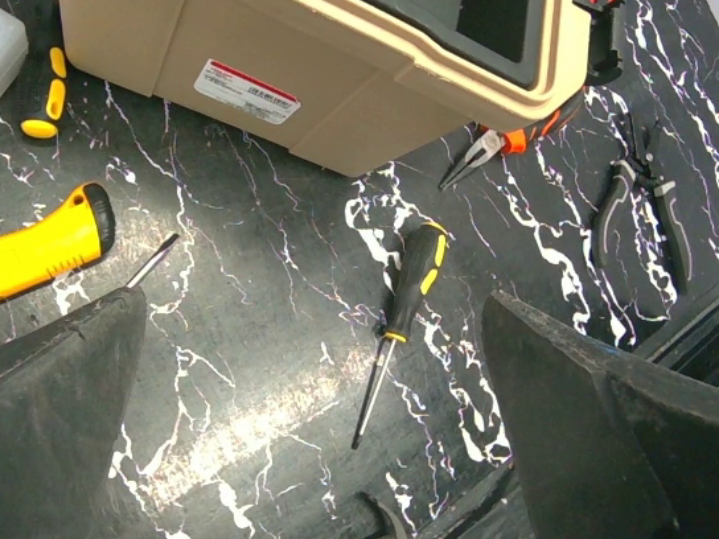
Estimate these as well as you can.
Q: Would moving the gripper 200 mm in its pointing direction leave it still before the yellow utility knife at pixel x=13, y=262?
A: no
Q: How far does the toolbox at pixel x=352, y=31 lie from the point of view of this shot, in millimetres?
A: 216
Q: Looking at the image, is the toolbox at pixel x=352, y=31 situated on the gripper's left or right?
A: right
Q: How far is the yellow utility knife at pixel x=13, y=262 displaced sideways from the gripper fingers, in millimetres?
A: 153 left
